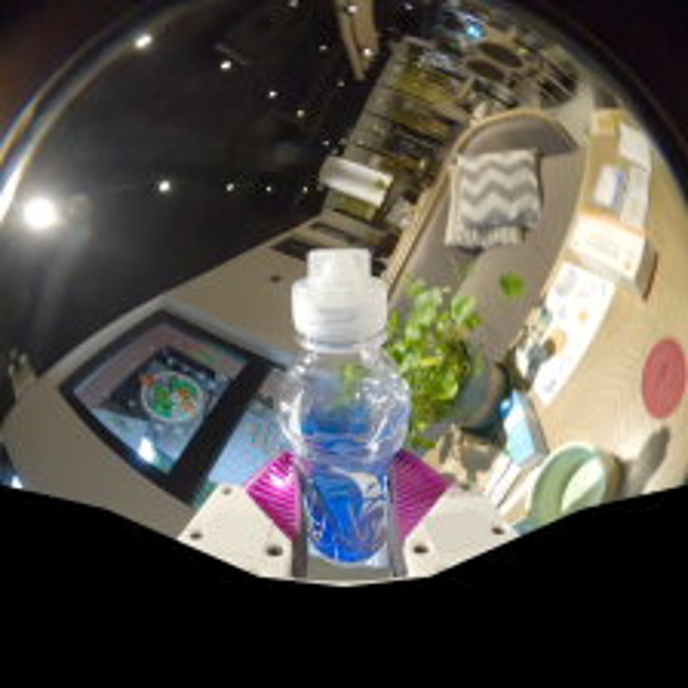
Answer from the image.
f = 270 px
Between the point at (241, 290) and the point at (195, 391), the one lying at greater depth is the point at (241, 290).
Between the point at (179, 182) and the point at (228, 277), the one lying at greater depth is the point at (228, 277).
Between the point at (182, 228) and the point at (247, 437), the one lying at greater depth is the point at (182, 228).
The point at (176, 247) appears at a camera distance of 7.0 feet.
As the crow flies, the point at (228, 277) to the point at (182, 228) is 2.4 feet.
